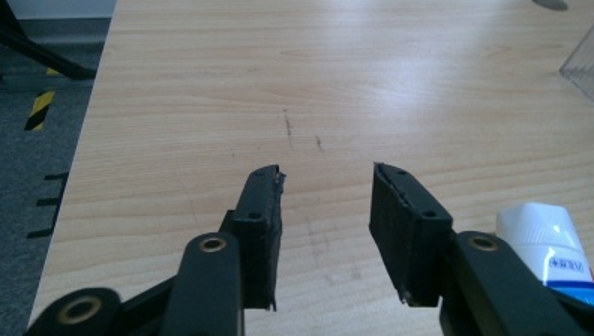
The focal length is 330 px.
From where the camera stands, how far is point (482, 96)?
30.0 cm

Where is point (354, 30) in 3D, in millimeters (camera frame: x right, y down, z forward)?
(62, -147, 352)

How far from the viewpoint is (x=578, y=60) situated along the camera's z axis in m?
0.320

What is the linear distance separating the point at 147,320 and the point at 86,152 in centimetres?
19.9

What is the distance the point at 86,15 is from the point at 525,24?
1.526 m

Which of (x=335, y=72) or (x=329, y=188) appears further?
(x=335, y=72)

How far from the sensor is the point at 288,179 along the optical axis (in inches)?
8.71

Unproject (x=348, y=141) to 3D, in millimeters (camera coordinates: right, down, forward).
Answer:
(39, -20, 249)

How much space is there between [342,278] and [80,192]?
16.9cm

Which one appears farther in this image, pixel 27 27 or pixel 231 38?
pixel 27 27

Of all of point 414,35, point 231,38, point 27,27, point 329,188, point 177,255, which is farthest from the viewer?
point 27,27

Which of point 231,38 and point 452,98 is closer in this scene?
point 452,98

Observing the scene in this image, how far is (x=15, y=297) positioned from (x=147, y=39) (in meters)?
0.787

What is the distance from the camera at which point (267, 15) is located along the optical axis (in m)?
0.357

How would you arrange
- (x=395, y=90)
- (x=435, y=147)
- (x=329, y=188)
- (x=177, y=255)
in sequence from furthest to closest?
(x=395, y=90)
(x=435, y=147)
(x=329, y=188)
(x=177, y=255)

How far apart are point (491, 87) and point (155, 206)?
310mm

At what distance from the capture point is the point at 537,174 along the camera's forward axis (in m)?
0.245

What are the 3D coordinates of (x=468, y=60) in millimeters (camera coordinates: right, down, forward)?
(176, -110, 335)

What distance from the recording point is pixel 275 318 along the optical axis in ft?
0.542

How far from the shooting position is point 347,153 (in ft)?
0.789

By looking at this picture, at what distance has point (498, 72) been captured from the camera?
327 mm

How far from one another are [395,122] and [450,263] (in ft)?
0.684

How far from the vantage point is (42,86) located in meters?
1.182
